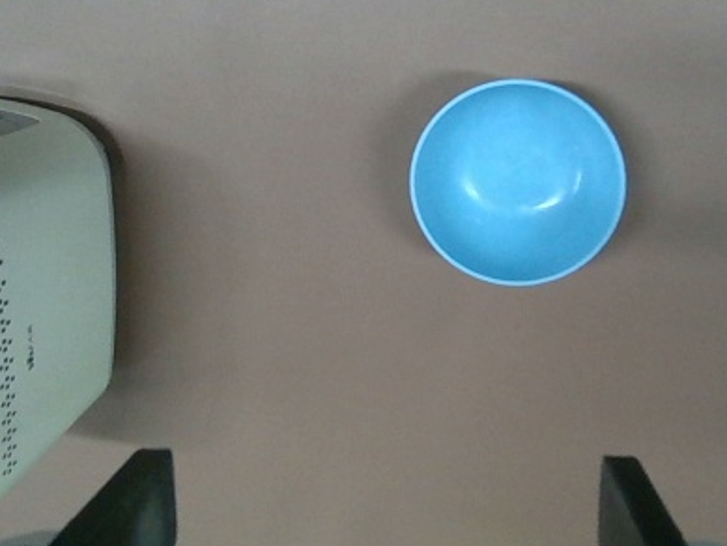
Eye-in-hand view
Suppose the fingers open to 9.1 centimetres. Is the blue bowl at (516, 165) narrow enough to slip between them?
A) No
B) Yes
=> A
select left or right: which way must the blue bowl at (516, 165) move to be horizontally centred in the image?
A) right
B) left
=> B
